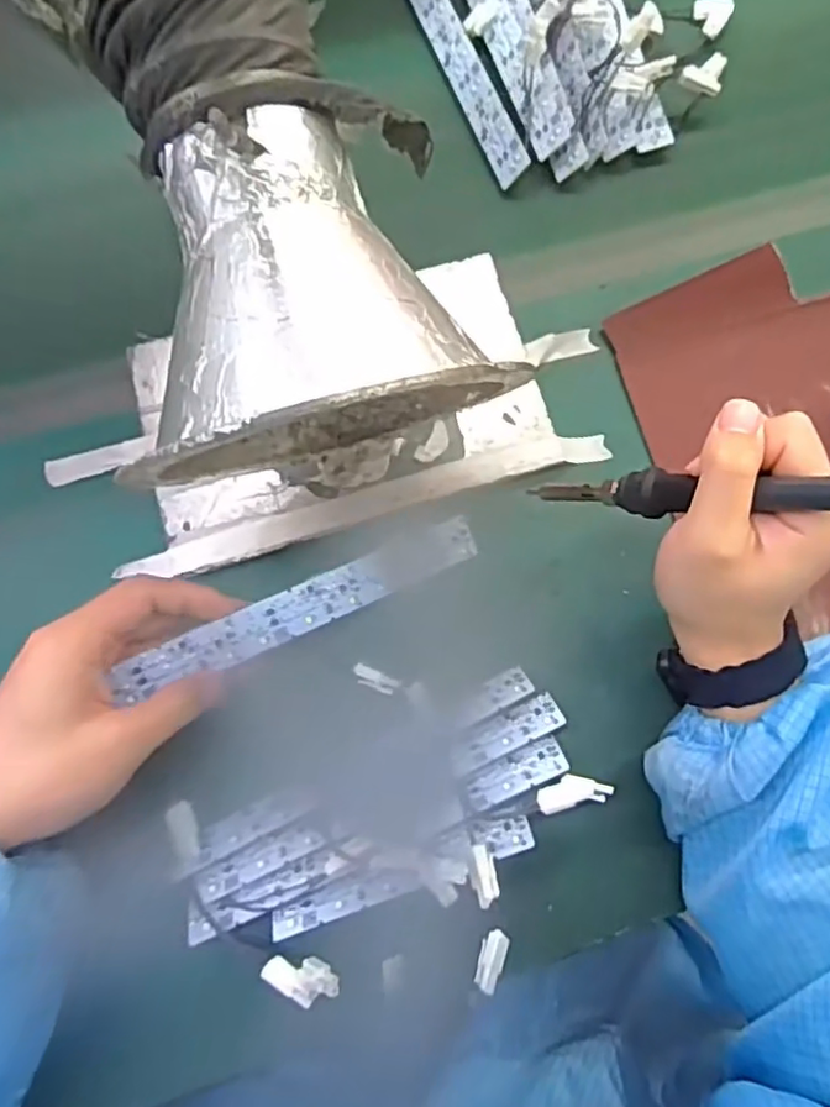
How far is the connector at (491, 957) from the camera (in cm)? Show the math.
Opposite edges: (500, 929), (483, 995)
Actual size ≈ 3.1 cm
Apparent size = √((500 − 483)² + (995 − 929)²) = 68 px
Focal length ≈ 780 px
Depth = focal length × actual size / apparent size = 780 × 3.1 / 68 = 35.6 cm
